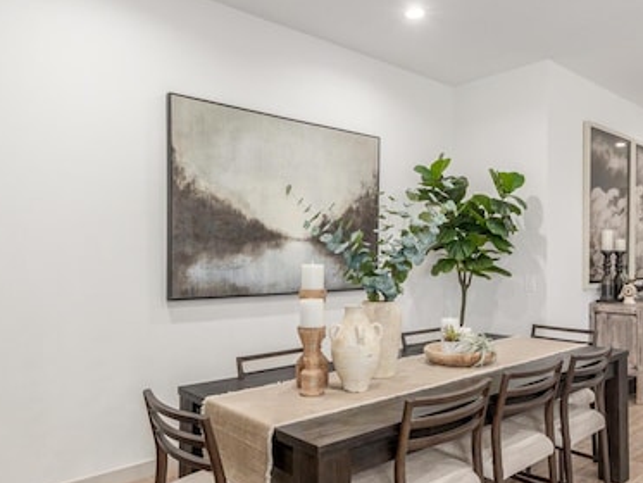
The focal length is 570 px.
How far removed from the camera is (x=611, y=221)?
5220 millimetres

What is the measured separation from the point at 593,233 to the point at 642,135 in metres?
1.62

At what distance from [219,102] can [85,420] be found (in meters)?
1.96

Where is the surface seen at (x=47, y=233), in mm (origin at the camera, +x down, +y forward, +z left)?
(-37, 2949, 1366)

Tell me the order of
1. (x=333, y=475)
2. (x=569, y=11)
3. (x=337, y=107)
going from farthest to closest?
(x=337, y=107) > (x=569, y=11) > (x=333, y=475)

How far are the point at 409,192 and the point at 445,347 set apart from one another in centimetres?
194

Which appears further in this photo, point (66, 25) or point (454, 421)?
point (66, 25)

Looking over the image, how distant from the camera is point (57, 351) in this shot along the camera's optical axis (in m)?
2.97

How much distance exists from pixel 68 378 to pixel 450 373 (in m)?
1.95

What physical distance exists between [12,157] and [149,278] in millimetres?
905

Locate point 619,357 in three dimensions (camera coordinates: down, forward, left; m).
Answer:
(0.63, 2.97, -1.63)

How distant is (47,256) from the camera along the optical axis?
2.95m

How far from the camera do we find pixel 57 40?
3.00 meters

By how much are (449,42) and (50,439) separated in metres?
3.58

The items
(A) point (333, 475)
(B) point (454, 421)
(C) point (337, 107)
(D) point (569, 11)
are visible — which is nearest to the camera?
(A) point (333, 475)

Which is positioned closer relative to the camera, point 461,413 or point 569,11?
point 461,413

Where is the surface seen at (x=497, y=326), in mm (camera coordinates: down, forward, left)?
(736, 4772, -1521)

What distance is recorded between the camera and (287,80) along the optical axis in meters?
3.91

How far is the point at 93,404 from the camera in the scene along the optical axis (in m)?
3.09

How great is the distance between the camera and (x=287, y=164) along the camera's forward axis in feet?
12.5

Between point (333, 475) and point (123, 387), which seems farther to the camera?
point (123, 387)

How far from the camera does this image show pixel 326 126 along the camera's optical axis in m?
4.10

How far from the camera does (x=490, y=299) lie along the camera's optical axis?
4.84m
